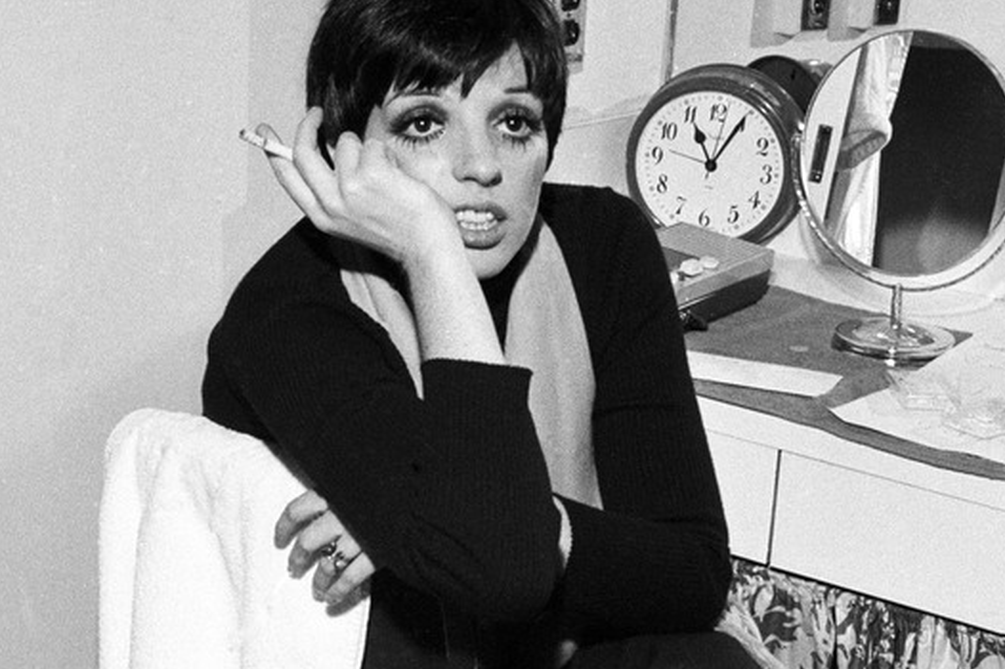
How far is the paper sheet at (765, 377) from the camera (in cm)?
185.1
